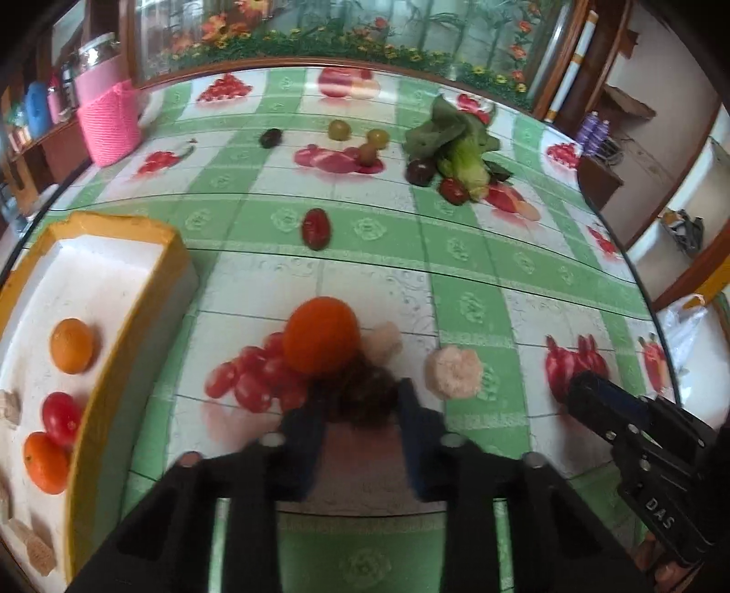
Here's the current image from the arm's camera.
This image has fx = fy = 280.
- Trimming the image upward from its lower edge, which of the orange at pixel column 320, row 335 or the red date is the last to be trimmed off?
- the red date
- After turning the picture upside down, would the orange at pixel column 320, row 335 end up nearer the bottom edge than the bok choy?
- no
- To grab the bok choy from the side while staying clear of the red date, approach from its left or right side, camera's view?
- right
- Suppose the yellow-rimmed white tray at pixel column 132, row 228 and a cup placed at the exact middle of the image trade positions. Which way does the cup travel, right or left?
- left
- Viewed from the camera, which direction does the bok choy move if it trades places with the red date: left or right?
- left
